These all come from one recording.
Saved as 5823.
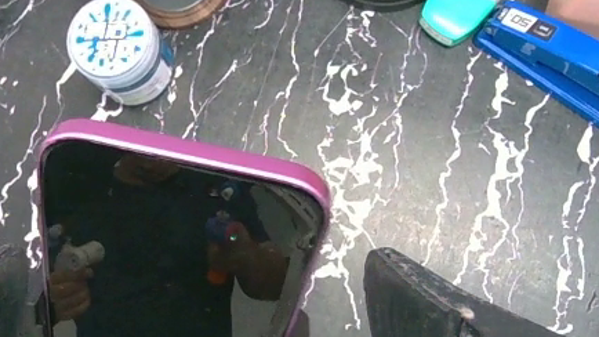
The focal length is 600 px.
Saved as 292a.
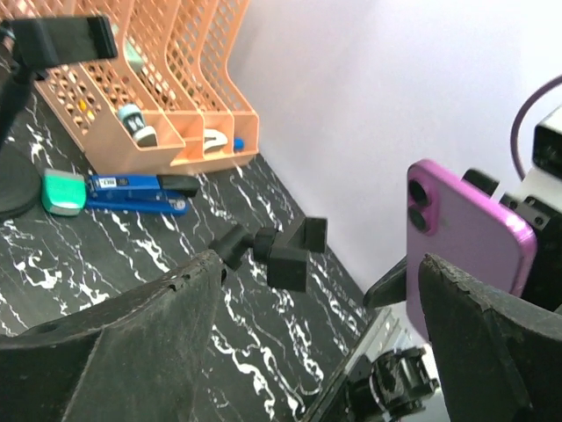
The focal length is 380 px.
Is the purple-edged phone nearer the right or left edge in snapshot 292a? right
